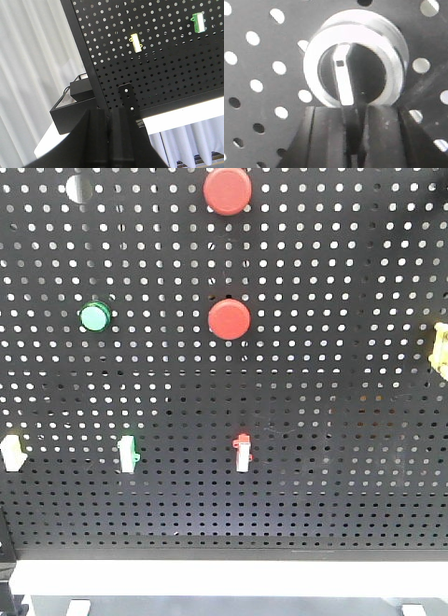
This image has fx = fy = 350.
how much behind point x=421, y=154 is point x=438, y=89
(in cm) 5.8 centimeters
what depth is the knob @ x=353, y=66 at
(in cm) 12.0 centimeters
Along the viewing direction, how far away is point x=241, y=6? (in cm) 14.6 centimeters
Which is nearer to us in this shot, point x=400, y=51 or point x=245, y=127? point x=400, y=51
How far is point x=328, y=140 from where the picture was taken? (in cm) 9.7 centimeters
